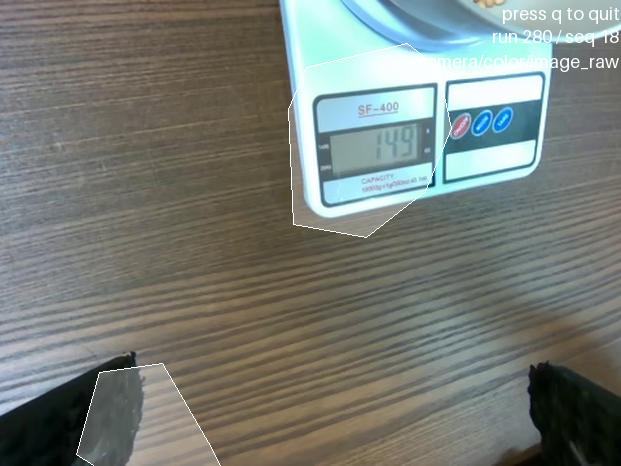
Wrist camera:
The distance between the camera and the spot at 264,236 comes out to 22.5 centimetres.
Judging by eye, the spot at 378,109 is 20.4 centimetres from the camera.
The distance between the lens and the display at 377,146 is 21.2 centimetres.
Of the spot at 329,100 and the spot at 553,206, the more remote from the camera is the spot at 553,206.
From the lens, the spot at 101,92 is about 18.8 centimetres away.
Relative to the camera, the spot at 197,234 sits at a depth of 21.5 centimetres.
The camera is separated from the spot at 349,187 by 21.5 centimetres.
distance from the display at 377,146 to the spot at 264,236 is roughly 7.5 centimetres
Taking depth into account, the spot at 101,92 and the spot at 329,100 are 9.9 centimetres apart.
